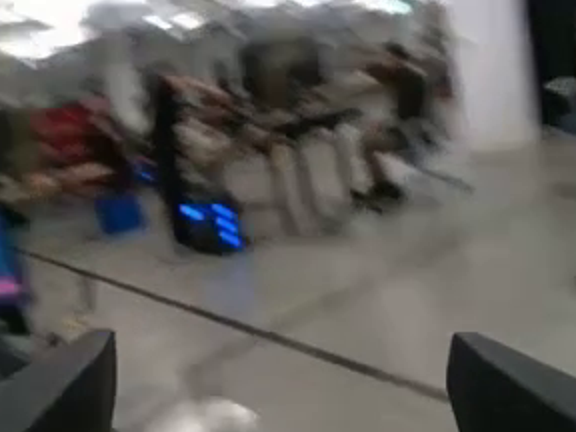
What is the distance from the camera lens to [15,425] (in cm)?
6.8

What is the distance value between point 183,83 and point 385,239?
2.123 m

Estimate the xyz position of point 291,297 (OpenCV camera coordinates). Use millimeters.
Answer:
(11, 525, 4204)

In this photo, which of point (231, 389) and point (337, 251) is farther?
point (337, 251)

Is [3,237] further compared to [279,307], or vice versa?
[279,307]

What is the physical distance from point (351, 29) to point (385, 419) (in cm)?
411.1

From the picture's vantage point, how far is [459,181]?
19.495 ft

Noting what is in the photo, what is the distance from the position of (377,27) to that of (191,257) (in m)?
2.636

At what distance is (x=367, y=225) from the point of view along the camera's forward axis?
544.2 cm

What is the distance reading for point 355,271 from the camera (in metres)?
4.485

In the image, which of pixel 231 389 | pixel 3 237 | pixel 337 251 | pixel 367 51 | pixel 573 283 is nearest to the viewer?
pixel 3 237

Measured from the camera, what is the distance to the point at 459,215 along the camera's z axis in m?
5.263

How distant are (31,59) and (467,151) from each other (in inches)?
155.40

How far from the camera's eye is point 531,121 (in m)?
6.084

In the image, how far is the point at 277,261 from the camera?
503.3 cm

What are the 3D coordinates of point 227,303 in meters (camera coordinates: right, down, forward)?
(-0.418, 0.588, 4.342)

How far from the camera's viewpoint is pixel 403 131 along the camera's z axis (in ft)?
18.021

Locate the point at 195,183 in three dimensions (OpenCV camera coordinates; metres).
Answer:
(-0.847, -0.296, 5.815)

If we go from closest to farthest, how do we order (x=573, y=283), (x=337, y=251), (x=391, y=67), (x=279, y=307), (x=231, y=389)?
(x=231, y=389)
(x=573, y=283)
(x=279, y=307)
(x=337, y=251)
(x=391, y=67)

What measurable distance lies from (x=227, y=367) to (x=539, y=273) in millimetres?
1867

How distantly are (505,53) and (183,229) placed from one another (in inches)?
125.96

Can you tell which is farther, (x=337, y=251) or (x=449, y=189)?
(x=449, y=189)

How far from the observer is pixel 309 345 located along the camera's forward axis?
3479mm
